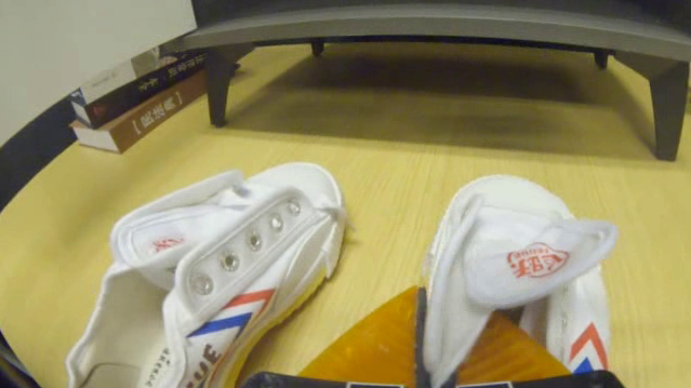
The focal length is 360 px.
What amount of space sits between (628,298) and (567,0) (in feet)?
0.99

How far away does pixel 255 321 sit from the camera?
146mm

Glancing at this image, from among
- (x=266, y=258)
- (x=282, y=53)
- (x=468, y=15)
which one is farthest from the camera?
(x=282, y=53)

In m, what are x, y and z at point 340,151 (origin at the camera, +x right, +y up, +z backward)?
(-0.005, 0.041, -0.298)

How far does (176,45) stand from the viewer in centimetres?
27.8

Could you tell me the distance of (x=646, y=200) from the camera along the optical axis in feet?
0.60

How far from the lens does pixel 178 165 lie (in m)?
0.33

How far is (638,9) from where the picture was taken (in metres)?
0.20

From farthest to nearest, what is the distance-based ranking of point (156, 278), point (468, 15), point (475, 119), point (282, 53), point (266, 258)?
point (282, 53) > point (475, 119) > point (468, 15) > point (266, 258) > point (156, 278)

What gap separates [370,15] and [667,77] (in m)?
0.24

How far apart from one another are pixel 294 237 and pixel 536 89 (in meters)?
0.33

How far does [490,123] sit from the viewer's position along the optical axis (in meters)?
0.29

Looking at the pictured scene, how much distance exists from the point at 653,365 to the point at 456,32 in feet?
0.84

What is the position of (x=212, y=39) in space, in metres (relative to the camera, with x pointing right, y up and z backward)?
(-0.125, 0.145, -0.261)

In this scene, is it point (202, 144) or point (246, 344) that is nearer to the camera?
point (246, 344)

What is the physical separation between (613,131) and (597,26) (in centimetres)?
15.2

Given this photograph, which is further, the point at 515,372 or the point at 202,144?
the point at 202,144

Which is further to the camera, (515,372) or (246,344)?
(246,344)

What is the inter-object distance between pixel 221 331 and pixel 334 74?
40.1cm

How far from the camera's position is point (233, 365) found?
13.9cm

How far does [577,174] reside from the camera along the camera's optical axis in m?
0.22

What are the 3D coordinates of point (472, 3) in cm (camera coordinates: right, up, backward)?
(9.1, 16.7, -21.6)

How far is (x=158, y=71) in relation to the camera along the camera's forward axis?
1.299ft
